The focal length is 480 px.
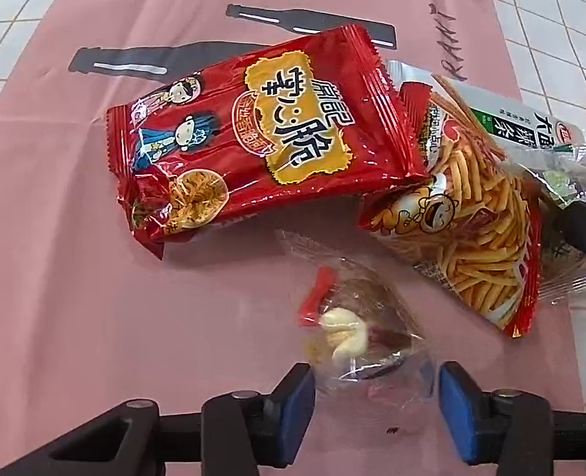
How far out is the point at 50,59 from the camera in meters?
0.22

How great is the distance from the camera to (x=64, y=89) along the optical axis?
0.701 feet

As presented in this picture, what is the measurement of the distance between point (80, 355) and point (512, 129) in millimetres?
231

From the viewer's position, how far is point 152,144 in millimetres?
183

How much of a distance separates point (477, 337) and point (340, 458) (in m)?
0.08

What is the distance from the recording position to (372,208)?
0.16 m

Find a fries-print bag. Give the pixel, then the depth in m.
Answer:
[469, 229], 0.168 m

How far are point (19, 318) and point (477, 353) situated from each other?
186mm

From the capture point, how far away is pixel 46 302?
169mm

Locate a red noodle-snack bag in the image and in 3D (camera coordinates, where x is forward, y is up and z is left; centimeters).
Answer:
(256,132), at (17.6, 3.9, 1.4)

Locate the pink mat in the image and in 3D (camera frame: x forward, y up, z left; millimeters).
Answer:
[24,242], at (178, 0, 113)

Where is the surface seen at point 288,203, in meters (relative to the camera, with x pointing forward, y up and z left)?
(0.169, 0.012, 0.002)

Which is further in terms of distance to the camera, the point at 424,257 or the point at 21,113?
the point at 21,113

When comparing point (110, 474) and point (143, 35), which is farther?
point (143, 35)

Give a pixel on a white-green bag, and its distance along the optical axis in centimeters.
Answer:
(514,119), 23.6 centimeters

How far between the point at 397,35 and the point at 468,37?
5.5 cm

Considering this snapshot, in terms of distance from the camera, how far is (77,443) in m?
0.08

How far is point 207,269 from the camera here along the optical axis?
0.606 ft

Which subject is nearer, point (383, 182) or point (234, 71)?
point (383, 182)

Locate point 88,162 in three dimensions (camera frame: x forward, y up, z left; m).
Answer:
(0.197, 0.033, 0.091)

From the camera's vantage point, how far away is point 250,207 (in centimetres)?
16.8

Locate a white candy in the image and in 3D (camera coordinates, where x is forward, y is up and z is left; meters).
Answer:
(359, 332), at (0.146, -0.029, -0.020)
